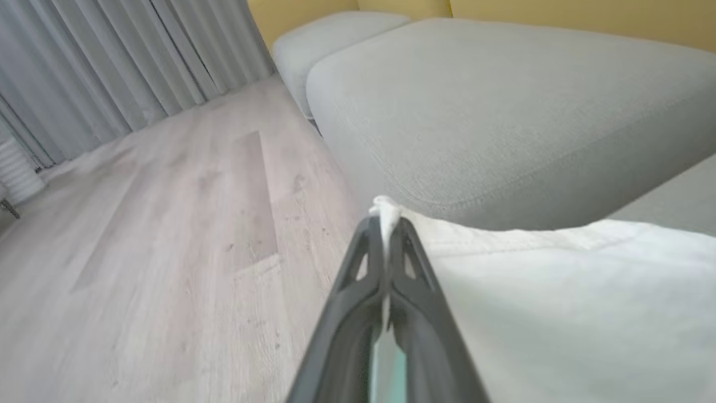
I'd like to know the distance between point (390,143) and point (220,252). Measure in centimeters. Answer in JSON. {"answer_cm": 79.7}
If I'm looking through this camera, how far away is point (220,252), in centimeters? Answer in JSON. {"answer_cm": 122.8}
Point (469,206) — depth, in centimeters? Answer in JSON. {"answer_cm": 47.1}
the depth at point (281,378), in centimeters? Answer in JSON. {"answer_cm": 76.6}
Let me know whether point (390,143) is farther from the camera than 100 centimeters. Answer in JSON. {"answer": false}
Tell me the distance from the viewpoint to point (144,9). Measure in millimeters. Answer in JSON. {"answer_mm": 2918}
